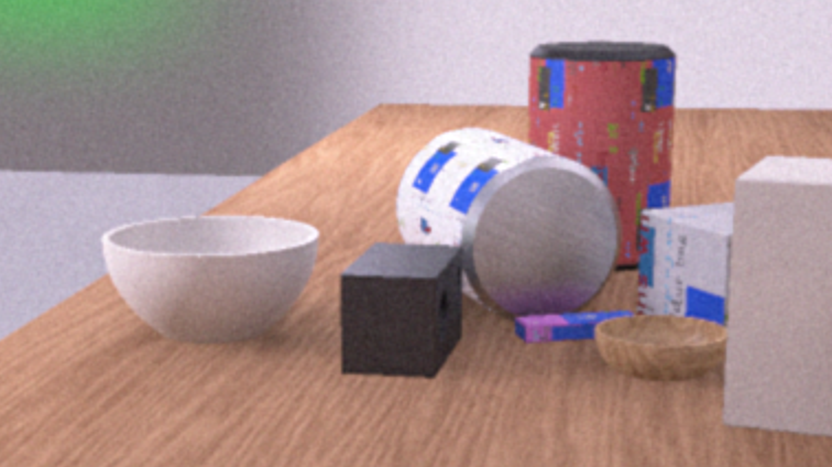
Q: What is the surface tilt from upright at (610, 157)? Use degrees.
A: 0 deg
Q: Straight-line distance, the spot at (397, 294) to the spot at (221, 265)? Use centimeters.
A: 7.7 centimetres
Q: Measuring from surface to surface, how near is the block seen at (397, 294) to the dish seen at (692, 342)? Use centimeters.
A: 5.9 centimetres
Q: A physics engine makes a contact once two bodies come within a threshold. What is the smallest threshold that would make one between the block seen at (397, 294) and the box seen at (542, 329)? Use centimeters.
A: 2.3 centimetres
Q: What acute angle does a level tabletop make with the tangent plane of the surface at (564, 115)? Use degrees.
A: 90 deg
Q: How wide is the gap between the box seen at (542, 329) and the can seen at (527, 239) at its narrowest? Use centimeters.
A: 1.0 centimetres
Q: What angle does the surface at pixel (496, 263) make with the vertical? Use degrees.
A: 0 deg
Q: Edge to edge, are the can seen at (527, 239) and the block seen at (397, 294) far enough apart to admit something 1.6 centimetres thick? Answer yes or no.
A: no
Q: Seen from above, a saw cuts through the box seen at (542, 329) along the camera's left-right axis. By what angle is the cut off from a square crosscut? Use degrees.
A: 75 deg
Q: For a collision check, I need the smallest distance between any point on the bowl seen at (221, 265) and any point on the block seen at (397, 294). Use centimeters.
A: 2.5 centimetres
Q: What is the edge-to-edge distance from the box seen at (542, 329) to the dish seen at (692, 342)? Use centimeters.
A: 2.5 centimetres
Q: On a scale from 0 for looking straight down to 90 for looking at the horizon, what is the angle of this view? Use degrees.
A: 79 deg
